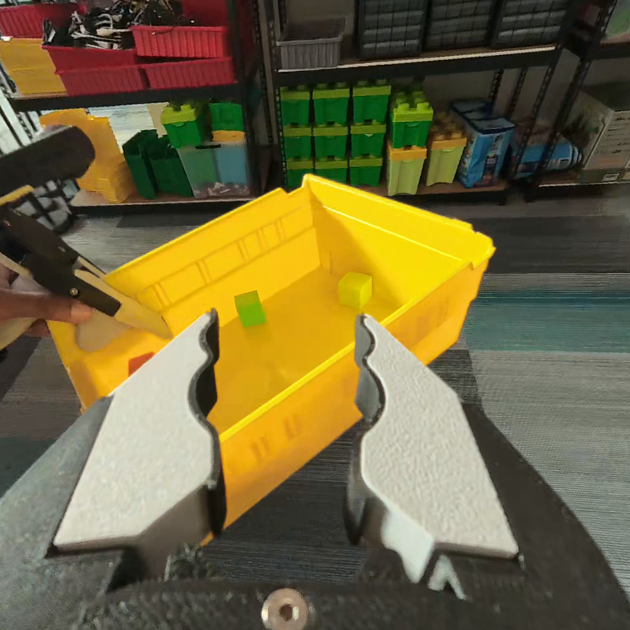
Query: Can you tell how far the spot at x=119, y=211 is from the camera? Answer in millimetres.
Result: 2340 millimetres.
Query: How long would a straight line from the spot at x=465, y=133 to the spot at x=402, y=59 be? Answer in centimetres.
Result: 55.5 centimetres.
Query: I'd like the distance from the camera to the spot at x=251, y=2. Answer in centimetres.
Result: 211.2 centimetres.
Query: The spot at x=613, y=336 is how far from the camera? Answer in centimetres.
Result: 155.1 centimetres.
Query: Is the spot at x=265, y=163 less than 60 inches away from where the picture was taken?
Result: Nope.
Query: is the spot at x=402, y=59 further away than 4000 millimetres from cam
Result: Nope.
